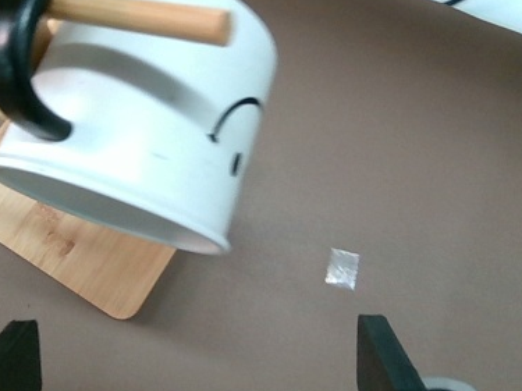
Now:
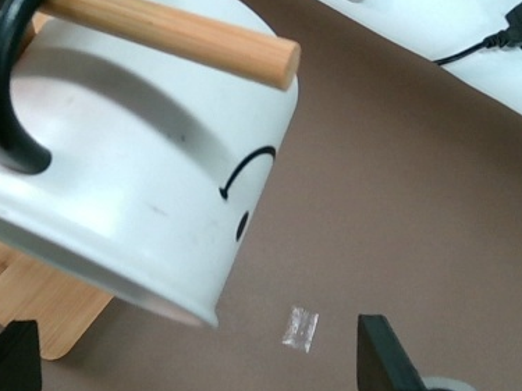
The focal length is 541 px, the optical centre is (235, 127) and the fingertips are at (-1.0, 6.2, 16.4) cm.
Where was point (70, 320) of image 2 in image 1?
[136, 283]
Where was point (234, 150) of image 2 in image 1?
[216, 104]
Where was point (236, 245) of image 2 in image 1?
[233, 180]
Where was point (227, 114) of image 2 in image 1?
[206, 75]
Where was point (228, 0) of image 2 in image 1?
out of view
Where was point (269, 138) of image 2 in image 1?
[249, 91]
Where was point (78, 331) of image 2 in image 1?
[145, 291]
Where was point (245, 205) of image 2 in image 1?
[236, 147]
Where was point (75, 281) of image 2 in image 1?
[135, 250]
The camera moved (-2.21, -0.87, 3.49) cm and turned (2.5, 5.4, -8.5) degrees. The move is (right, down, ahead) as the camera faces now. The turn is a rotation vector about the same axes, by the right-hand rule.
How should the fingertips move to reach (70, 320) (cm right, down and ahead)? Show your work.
In image 1: (136, 283)
Lens distortion: small
Without the rotation = (136, 283) rotated by (-2.5, -5.4, 8.5) degrees = (56, 292)
Disparity in y = 292 - 320 = -28 px
Pixels from centre = 292 - 127 = 165 px
Depth = (focal length * move down - pixels from centre * move ahead) / disparity = (541 * (-0.87) - 165 * 3.49) / (-28) = (-470.67 - 575.85) / (-28) = -1046.52 / (-28) = 37.4 cm
Right of the camera = (x - centre x) * depth / focal length = (70 - 235) * 37.4 / 541 = -11.4 cm
Down from the camera = (y - centre y) * depth / focal length = (320 - 127) * 37.4 / 541 = 13.3 cm
From the fingertips = (right, down, depth) - fingertips = (-11.4, 13.3, 37.4) - (-1.0, 6.2, 16.4) = (-10.4, 7.1, 21.0) cm
Would closing now pinch that exact spot? no
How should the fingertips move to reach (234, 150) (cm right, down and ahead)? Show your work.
In image 1: (216, 104)
Lens distortion: small
Without the rotation = (216, 104) rotated by (-2.5, -5.4, 8.5) degrees = (167, 121)
Disparity in x = 167 - 234 = -67 px
Pixels from centre = 167 - 235 = -68 px
Depth = (focal length * move right - pixels from centre * move ahead) / disparity = (541 * (-2.21) - (-68) * 3.49) / (-67) = (-1195.61 - (-237.32)) / (-67) = -958.29 / (-67) = 14.3 cm
Right of the camera = (x - centre x) * depth / focal length = (234 - 235) * 14.3 / 541 = 0.0 cm
Down from the camera = (y - centre y) * depth / focal length = (150 - 127) * 14.3 / 541 = 0.6 cm
From the fingertips = (right, down, depth) - fingertips = (0.0, 0.6, 14.3) - (-1.0, 6.2, 16.4) = (1.0, -5.6, -2.1) cm
Would closing now pinch that exact spot? no
